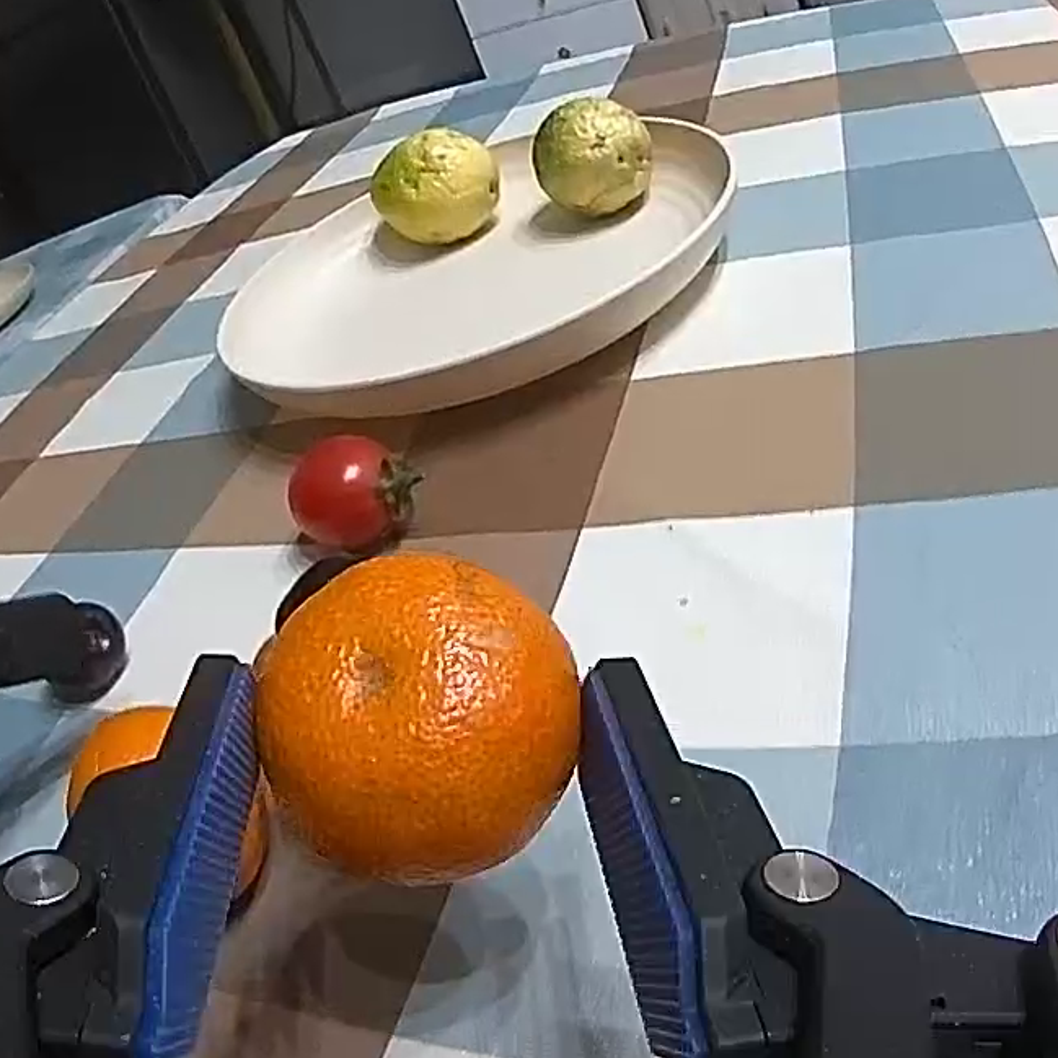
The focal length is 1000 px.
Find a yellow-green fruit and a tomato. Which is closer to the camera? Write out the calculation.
Yellow-green fruit: at (436, 188), depth ~ 38.8 cm
Tomato: at (346, 489), depth ~ 25.2 cm
Comparison: 25.2 < 38.8
Closer to the camera: tomato
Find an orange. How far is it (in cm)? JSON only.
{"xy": [418, 688], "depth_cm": 11.2}
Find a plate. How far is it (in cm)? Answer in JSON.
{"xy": [364, 321], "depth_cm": 38.4}
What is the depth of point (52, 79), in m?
2.180
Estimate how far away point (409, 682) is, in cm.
11.3
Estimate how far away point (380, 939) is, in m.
0.163
